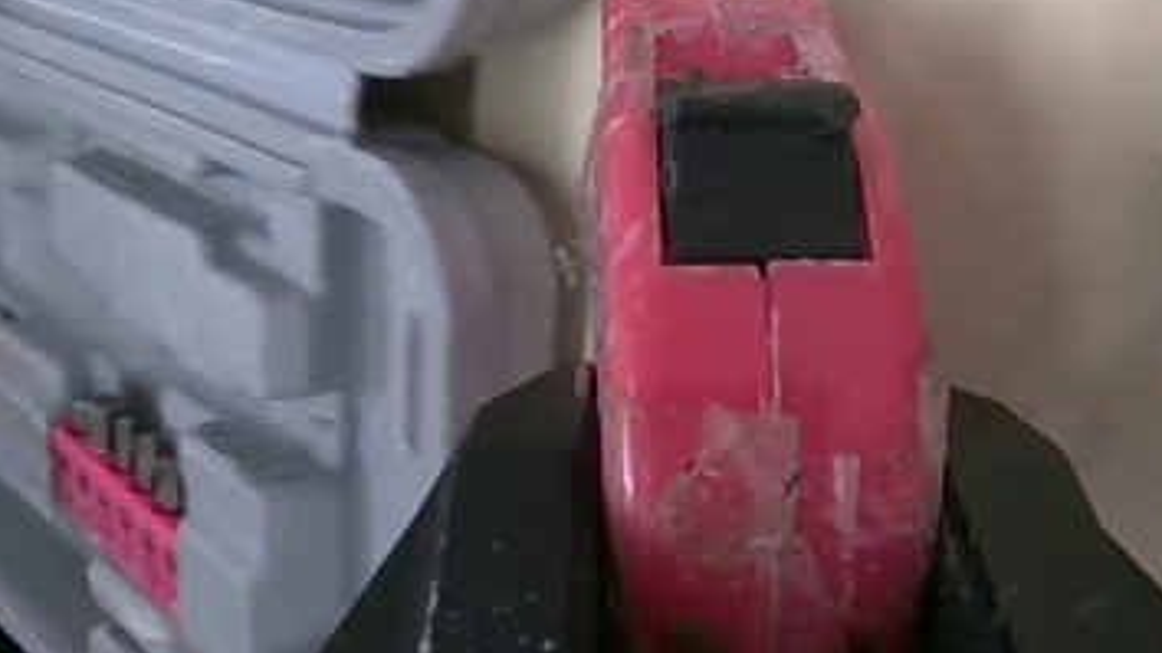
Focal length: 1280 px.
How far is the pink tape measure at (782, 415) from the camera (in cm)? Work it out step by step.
Real size ≈ 1.8 cm
Edge pixels: (598, 423), (936, 410)
Size in pixels = √((936 - 598)² + (423 - 410)²) = 338 px
Distance = focal length × real size / size in pixels = 1280 × 1.8 / 338 = 6.8 cm
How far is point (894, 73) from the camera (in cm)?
10.9
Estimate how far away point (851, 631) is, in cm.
6.7
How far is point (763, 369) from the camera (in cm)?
6.6
